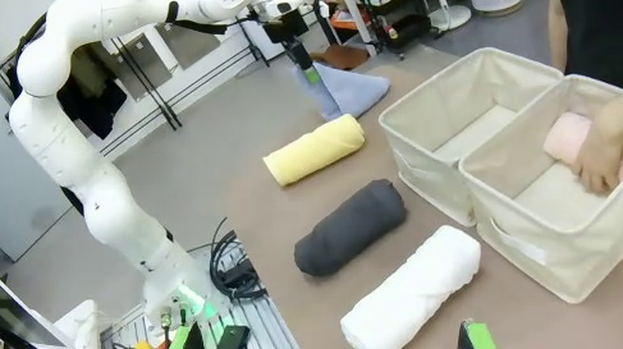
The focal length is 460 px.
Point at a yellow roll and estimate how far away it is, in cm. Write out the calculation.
Pixel: (339, 137)
Endpoints: (271, 172), (359, 128)
Size in pixels = √((359 − 271)² + (172 − 128)²) = 98 px
Actual size ≈ 20.8 cm
Distance = focal length × actual size ÷ size in pixels = 460 × 20.8 ÷ 98 = 97.6 cm
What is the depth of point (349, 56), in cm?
342.1
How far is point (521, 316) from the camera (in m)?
0.579
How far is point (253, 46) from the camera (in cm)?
411.0
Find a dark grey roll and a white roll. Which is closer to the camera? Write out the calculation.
Dark grey roll: pixel (374, 211), depth ≈ 76.4 cm
White roll: pixel (388, 318), depth ≈ 59.4 cm
Comparison: 59.4 < 76.4
Closer to the camera: white roll
